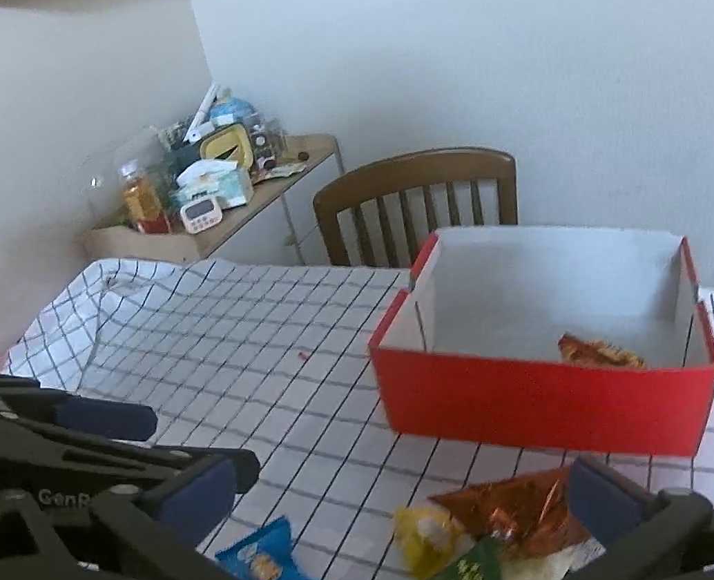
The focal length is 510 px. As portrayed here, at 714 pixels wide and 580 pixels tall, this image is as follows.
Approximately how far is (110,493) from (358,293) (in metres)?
0.635

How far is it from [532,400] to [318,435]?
22.1cm

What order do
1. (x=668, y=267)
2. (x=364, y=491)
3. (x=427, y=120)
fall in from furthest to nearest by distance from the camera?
(x=427, y=120)
(x=668, y=267)
(x=364, y=491)

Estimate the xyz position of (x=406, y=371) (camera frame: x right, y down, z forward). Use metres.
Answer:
(0.040, 0.067, 0.418)

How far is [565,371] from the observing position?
0.349 m

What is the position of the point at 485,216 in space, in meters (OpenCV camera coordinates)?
(0.306, -0.180, 1.205)

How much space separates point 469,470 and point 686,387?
0.649 feet

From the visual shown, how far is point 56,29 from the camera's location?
2.949 ft

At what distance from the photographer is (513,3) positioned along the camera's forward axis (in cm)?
100.8

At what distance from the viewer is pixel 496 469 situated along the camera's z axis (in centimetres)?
41.1

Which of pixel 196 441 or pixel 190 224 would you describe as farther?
pixel 190 224

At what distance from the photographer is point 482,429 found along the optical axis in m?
0.426

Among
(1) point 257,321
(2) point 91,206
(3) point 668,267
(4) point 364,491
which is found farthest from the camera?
(2) point 91,206

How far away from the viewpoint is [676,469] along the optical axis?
13.88 inches

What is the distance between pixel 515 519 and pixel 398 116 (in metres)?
1.157

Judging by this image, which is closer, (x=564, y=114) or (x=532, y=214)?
(x=564, y=114)

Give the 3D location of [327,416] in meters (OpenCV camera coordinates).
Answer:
(-0.031, 0.130, 0.521)

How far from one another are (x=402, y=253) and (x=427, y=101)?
0.393 metres

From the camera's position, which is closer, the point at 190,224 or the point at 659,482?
the point at 659,482

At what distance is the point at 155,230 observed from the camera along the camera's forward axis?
0.976 meters

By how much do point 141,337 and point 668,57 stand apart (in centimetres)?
120.8

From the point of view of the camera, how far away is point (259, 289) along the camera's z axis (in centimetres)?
79.3

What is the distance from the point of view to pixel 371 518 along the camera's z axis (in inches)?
15.66
